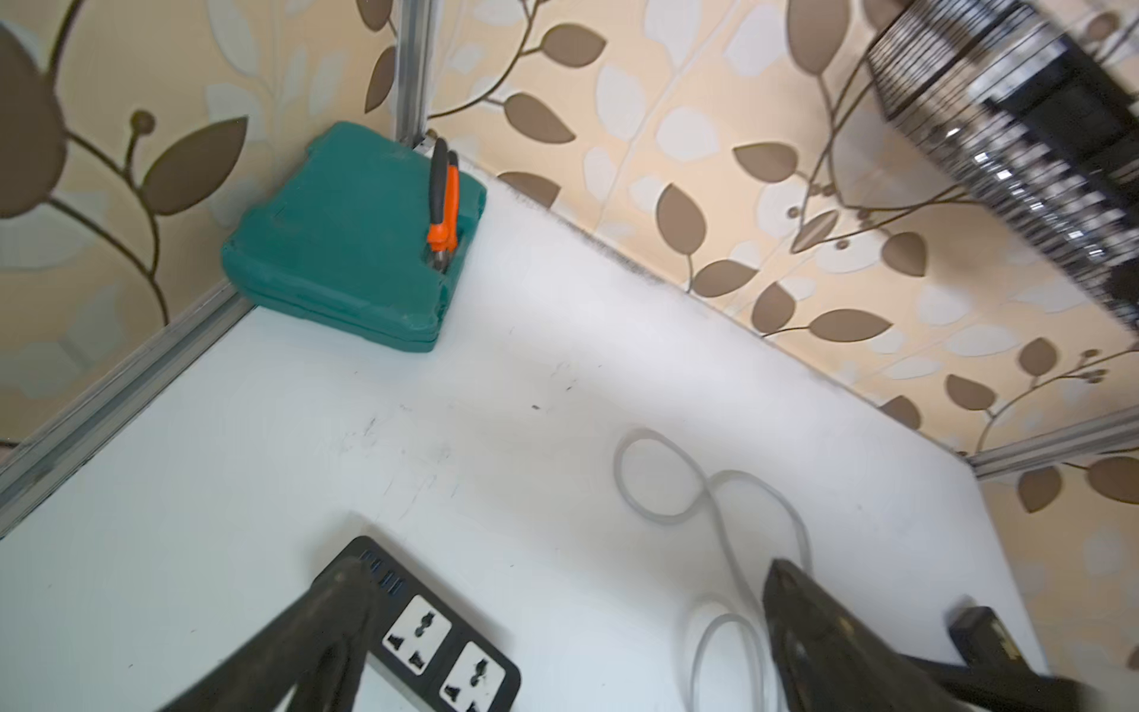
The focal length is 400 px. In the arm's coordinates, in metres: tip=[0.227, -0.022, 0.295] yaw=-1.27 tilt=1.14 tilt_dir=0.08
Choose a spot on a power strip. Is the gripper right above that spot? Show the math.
Power strip: pixel (445, 661)
Where the gripper would land: (415, 633)
Offset right in the picture ≈ 0.024 m
Offset up in the picture ≈ -0.015 m
Picture right, in the arm's axes = (cos(yaw), sin(yaw)) = (cos(-1.27), sin(-1.27)) = (0.296, -0.955)
Picture up, in the arm's axes = (-sin(yaw), cos(yaw)) = (0.955, 0.296)
Move = offset right × picture right + offset up × picture up = 0.024 × (0.296, -0.955) + (-0.015) × (0.955, 0.296) = (-0.007, -0.027) m
New position = tip + move = (0.227, -0.022) + (-0.007, -0.027) = (0.220, -0.049) m
Distance to move = √((-0.007)² + (-0.027)²) = 0.028 m
Lined up (within 0.02 m)? 0.028 ≥ 0.02, so no
